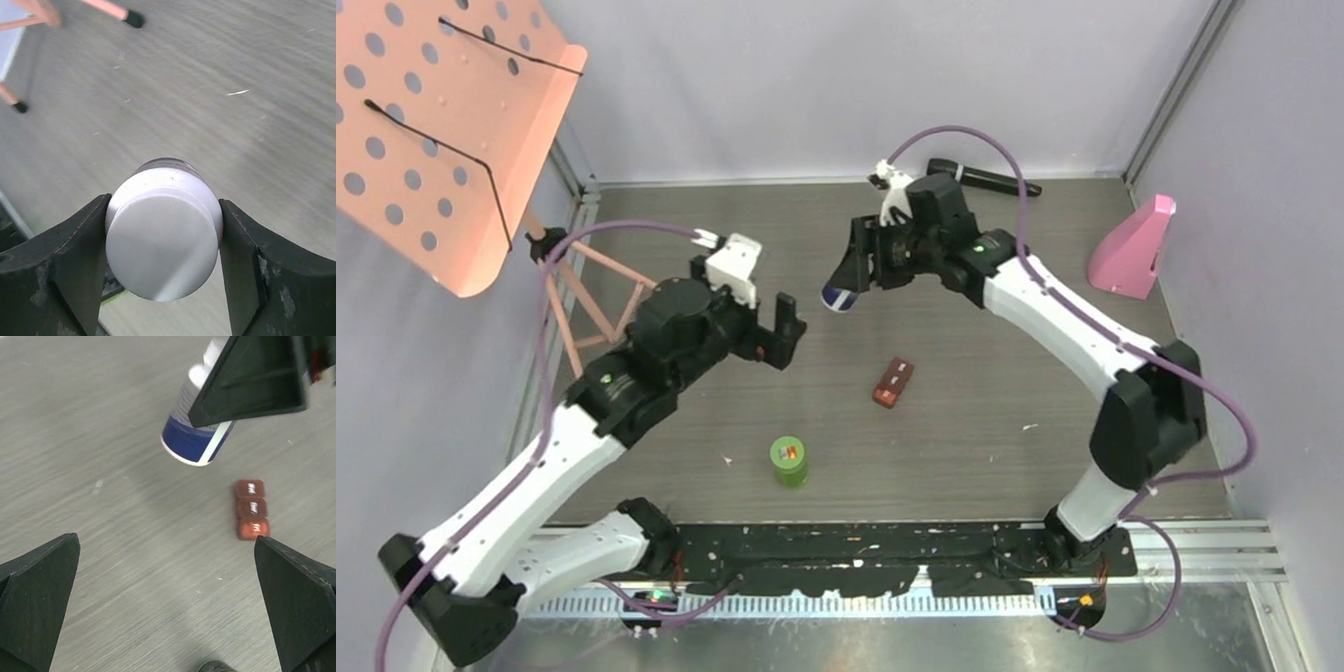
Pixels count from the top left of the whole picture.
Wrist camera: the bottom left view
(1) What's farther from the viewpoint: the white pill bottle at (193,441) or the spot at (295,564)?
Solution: the white pill bottle at (193,441)
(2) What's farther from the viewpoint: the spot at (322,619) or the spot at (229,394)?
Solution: the spot at (229,394)
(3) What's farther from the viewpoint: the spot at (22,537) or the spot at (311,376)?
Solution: the spot at (22,537)
